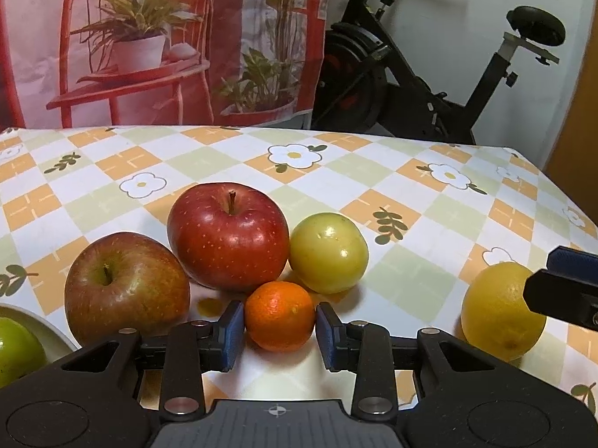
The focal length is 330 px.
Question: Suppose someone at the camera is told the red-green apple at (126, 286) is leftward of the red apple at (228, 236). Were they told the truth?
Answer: yes

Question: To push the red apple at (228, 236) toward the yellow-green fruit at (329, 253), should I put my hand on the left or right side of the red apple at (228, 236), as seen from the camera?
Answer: left

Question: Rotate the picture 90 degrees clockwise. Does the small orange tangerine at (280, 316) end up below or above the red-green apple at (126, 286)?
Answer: below

